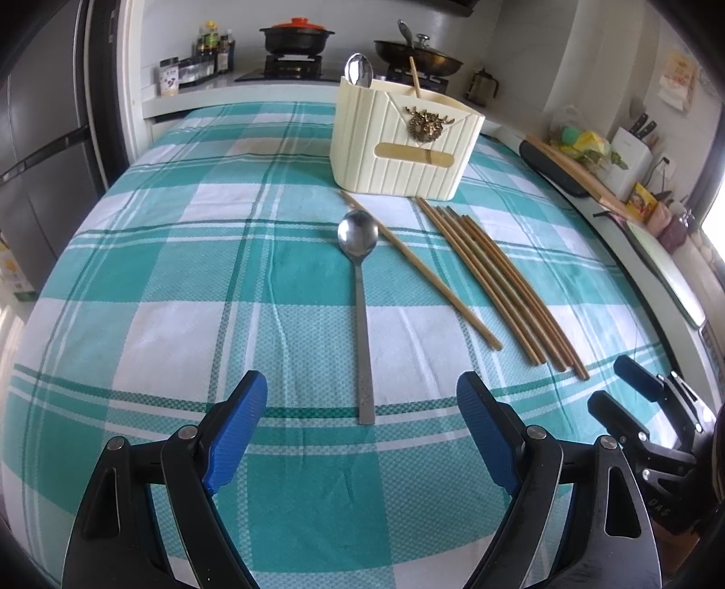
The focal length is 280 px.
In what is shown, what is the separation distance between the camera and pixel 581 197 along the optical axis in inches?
16.95

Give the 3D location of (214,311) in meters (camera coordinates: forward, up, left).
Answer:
(0.180, -0.009, 0.104)

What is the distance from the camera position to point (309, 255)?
0.232 meters

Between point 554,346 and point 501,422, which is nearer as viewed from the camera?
point 501,422

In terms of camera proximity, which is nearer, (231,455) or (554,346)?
(231,455)

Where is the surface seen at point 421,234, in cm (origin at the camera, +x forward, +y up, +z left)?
(27.7, 6.7, -6.3)

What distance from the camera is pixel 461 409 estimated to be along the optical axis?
0.106 m

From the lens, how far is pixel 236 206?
259 mm

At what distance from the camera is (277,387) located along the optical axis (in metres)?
0.157

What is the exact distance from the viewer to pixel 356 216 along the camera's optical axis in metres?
0.237

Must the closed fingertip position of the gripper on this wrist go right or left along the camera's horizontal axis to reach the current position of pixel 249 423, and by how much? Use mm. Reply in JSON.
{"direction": "left", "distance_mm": 41}

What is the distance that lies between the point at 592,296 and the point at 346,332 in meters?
0.337

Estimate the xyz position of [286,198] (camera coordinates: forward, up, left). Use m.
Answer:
(0.280, 0.109, 0.079)

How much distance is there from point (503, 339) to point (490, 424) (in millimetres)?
152

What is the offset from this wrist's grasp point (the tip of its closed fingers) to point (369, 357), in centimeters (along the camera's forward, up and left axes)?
(5.0, -0.3, -0.6)

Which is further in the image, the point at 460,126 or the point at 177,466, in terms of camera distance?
the point at 460,126

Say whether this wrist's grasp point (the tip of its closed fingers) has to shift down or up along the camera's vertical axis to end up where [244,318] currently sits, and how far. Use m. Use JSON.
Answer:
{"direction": "up", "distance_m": 0.022}

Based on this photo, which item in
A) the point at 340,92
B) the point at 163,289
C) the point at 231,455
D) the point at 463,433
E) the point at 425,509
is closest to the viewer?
the point at 231,455

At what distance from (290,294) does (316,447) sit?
4.33 inches

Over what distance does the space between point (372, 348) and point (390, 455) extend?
72 millimetres

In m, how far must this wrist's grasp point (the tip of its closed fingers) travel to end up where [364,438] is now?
0.047

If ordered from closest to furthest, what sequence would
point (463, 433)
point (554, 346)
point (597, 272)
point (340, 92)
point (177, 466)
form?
1. point (177, 466)
2. point (463, 433)
3. point (554, 346)
4. point (340, 92)
5. point (597, 272)

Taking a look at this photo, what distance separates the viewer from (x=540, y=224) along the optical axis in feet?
1.219

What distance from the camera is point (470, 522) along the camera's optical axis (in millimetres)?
116

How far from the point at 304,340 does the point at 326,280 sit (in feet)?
0.187

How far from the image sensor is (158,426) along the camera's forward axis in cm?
12.2

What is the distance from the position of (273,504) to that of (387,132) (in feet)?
1.054
